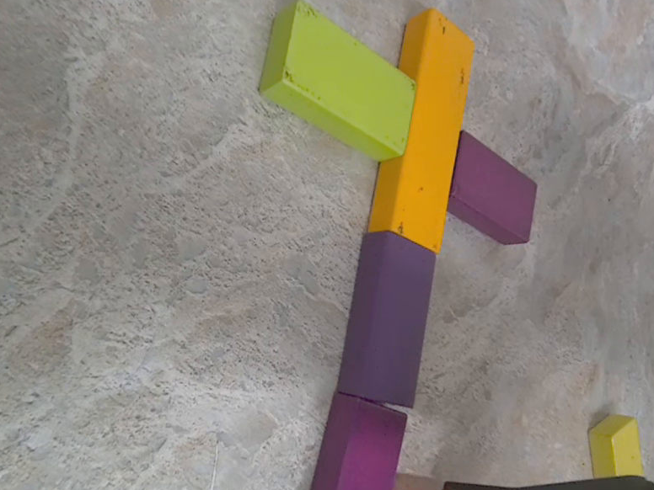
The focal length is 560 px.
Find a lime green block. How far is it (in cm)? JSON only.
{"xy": [336, 82], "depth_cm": 19.9}
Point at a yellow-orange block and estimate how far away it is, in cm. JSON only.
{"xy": [426, 130], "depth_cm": 22.6}
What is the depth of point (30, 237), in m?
0.154
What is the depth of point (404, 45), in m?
0.236
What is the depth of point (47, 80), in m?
0.157
